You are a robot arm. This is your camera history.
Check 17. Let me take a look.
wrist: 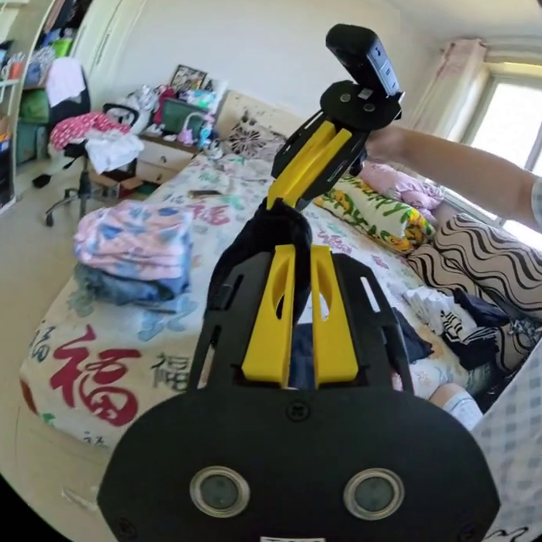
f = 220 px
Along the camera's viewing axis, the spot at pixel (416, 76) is 1.64m out.
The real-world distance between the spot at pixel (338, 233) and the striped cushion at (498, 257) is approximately 1.13m.
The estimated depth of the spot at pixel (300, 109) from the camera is 2.09m.
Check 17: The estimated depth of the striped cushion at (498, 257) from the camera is 0.88m.
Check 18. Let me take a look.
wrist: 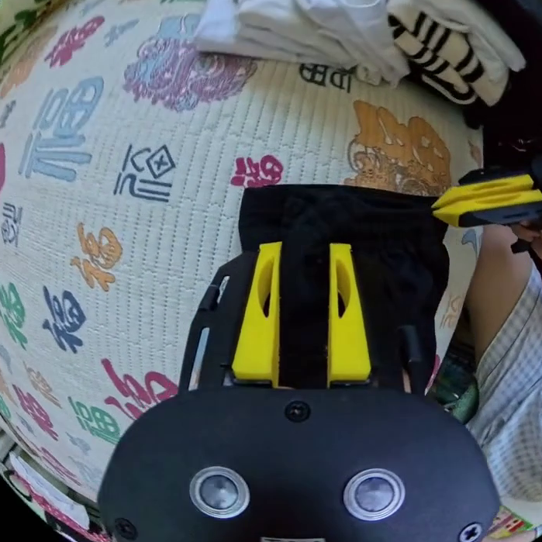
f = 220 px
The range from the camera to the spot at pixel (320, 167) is 0.23m.
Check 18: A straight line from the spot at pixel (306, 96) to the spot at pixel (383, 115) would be 0.11m long.
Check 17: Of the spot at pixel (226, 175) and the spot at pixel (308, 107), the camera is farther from the spot at pixel (308, 107).
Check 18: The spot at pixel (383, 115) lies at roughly 0.22m from the camera.
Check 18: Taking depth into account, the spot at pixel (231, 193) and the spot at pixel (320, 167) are 0.11m apart.
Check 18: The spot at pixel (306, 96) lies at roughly 0.21m from the camera.
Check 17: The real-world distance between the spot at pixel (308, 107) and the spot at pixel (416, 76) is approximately 1.61m.
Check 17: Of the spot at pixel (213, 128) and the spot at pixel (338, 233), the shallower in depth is the spot at pixel (338, 233).
